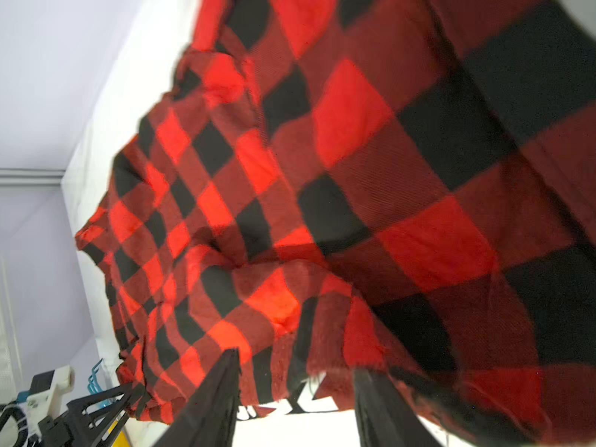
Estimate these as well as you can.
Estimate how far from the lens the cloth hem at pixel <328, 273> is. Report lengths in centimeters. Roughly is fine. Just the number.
15

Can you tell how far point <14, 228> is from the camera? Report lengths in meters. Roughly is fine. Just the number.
0.55

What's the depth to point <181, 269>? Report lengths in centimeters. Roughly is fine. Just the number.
24

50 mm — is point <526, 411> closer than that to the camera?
no

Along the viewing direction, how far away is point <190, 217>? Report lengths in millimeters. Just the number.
260

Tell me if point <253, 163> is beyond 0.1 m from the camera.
yes

